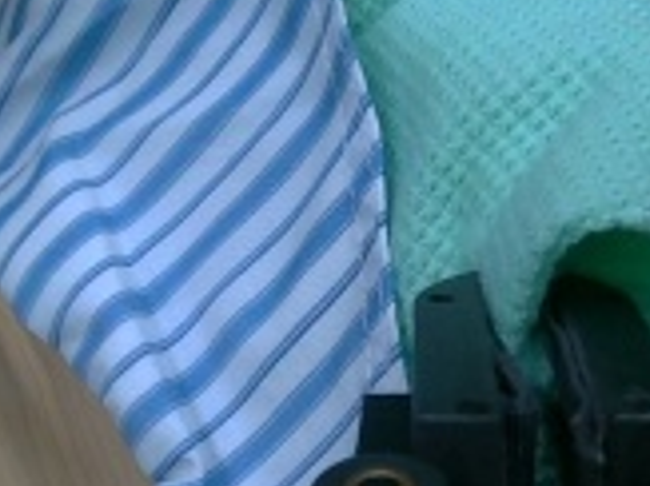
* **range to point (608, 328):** 8.4 cm
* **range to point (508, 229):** 9.0 cm
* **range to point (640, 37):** 9.0 cm
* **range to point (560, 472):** 8.4 cm
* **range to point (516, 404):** 8.0 cm
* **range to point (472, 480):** 7.4 cm
